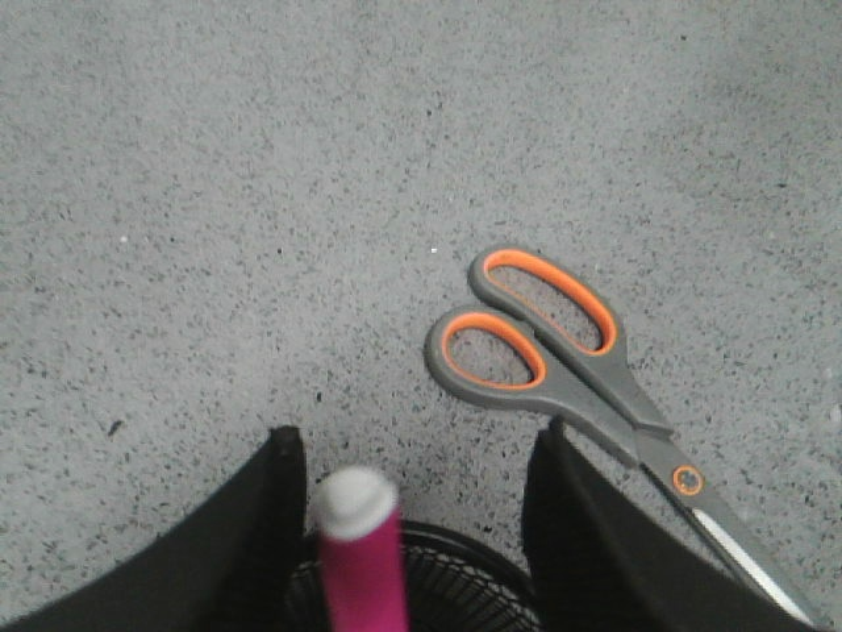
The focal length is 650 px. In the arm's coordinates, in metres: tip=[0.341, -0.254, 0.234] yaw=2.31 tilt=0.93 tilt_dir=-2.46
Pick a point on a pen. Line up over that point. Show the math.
Pen: at (358, 554)
Spot straight below the gripper: (410, 498)
Error right in the picture ≈ -0.010 m
Error up in the picture ≈ -0.011 m
Picture right, in the arm's axes = (cos(yaw), sin(yaw)) = (cos(2.31), sin(2.31)) = (-0.674, 0.739)
Picture up, in the arm's axes = (-sin(yaw), cos(yaw)) = (-0.739, -0.674)
Move = error right × picture right + error up × picture up = -0.010 × (-0.674, 0.739) + (-0.011) × (-0.739, -0.674) = (0.015, 0.000) m
New position = tip + move = (0.341, -0.254) + (0.015, 0.000) = (0.356, -0.254) m
Distance to move = √(0.015² + 0.000²) = 0.015 m
Lined up already (within 0.02 m)? 0.015 < 0.02, so yes
